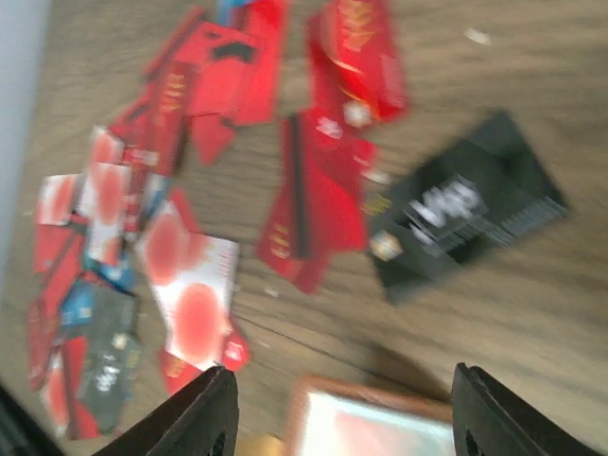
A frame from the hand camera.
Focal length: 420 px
What's the biggest dimension of the black VIP card @ [484, 192]?
[1] 30 millimeters
[2] 134 millimeters
[3] 81 millimeters
[4] 49 millimeters
Answer: [3] 81 millimeters
Is the black VIP card @ [484, 192]'s width under 70 millimeters?
[1] Yes
[2] No
Answer: [1] Yes
Not the pixel distance, the real one: how far is the black VIP card @ [484, 192] from the red card @ [265, 15]?
[1] 869 millimeters
[2] 406 millimeters
[3] 89 millimeters
[4] 190 millimeters
Answer: [4] 190 millimeters
Hey, which is nearer the camera, the red card @ [265, 15] or the black VIP card @ [484, 192]?
[1] the red card
[2] the black VIP card
Answer: [2] the black VIP card
